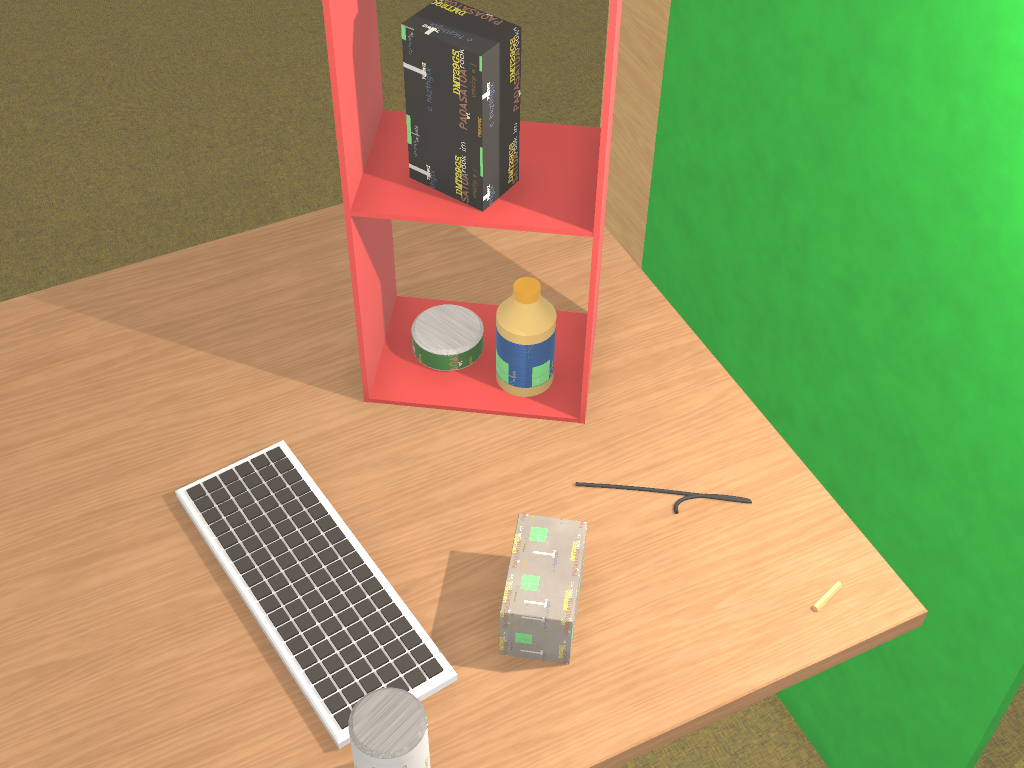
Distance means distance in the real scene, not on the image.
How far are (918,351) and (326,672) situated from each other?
78.5cm

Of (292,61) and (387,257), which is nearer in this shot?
(387,257)

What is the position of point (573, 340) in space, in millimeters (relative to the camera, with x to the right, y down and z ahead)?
(74, -52, 1574)

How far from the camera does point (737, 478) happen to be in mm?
1436

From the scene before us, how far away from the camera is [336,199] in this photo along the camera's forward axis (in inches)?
122.08

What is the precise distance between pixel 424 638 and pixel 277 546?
0.190 meters

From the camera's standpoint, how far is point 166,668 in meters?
1.264

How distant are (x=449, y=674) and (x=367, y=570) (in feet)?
0.481

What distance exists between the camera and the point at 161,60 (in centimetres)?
350.0

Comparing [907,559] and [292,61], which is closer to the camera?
[907,559]

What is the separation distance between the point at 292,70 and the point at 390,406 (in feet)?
7.203

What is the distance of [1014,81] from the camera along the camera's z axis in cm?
126.3

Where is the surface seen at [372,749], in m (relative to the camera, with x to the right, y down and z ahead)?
(-0.115, 0.301, 1.075)

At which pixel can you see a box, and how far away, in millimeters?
(542, 588), 1242 millimeters

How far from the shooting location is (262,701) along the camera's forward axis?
1.241m

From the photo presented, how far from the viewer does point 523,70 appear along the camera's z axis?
3487mm

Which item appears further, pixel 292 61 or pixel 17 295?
pixel 292 61

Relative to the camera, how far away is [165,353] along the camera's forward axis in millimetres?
1559
